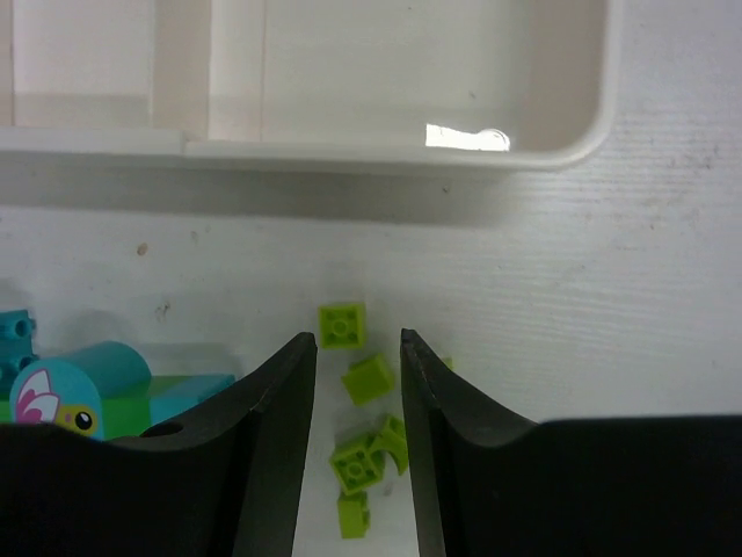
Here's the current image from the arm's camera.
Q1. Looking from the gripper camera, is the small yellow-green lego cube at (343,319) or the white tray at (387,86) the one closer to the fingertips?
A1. small yellow-green lego cube

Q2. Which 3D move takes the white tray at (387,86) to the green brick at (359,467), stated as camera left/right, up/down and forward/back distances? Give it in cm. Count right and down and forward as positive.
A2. (-1.1, +14.6, +0.4)

